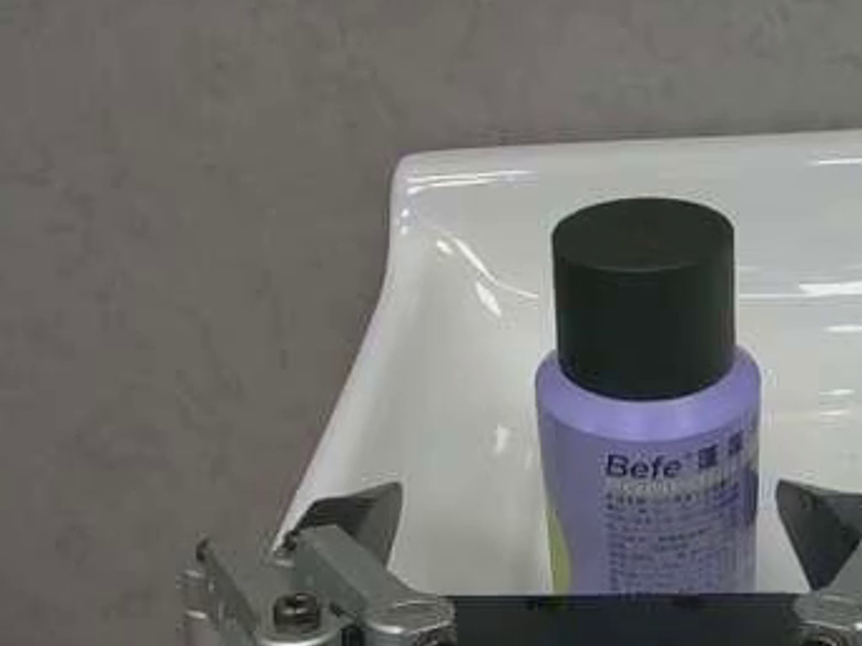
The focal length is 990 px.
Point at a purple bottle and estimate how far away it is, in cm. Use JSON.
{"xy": [647, 383], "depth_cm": 17.5}
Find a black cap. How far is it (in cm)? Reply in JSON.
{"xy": [642, 262], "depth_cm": 16.9}
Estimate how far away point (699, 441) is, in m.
0.176
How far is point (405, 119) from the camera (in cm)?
38.0
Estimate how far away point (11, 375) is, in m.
0.448
